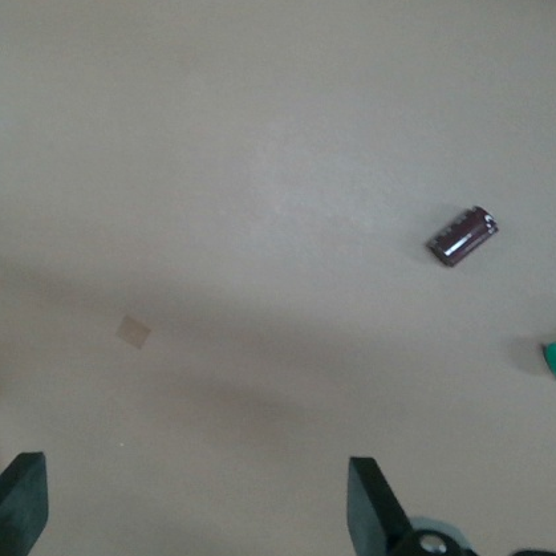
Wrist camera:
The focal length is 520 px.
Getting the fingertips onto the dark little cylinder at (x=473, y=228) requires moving 22 centimeters right, 7 centimeters up and 28 centimeters forward.
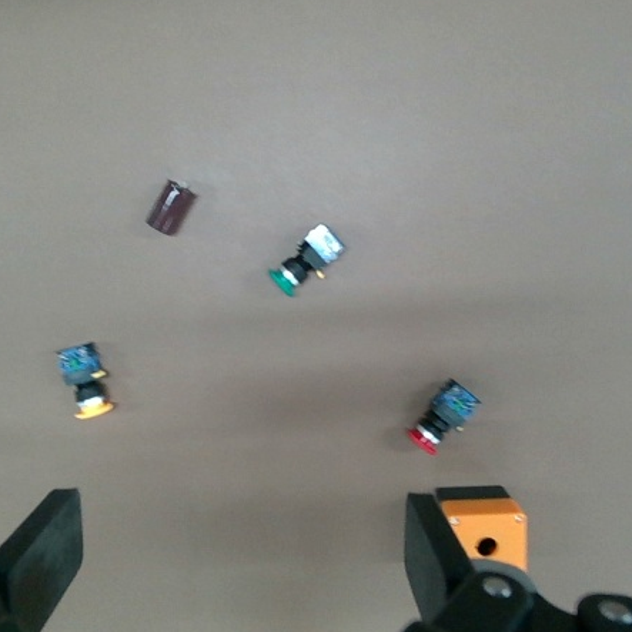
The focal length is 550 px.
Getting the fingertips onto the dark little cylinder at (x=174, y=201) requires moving 10 centimeters left, 12 centimeters up and 42 centimeters forward.
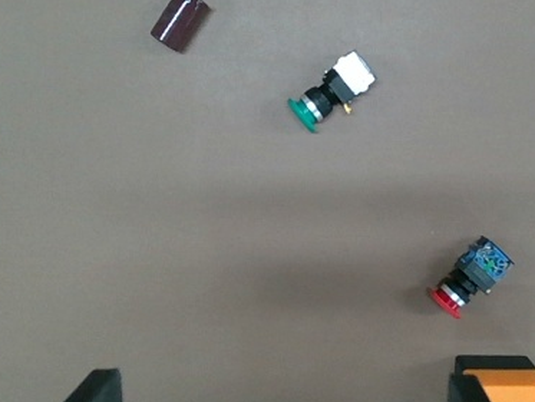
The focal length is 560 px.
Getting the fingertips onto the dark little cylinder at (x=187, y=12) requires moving 11 centimeters left, 17 centimeters up and 35 centimeters forward.
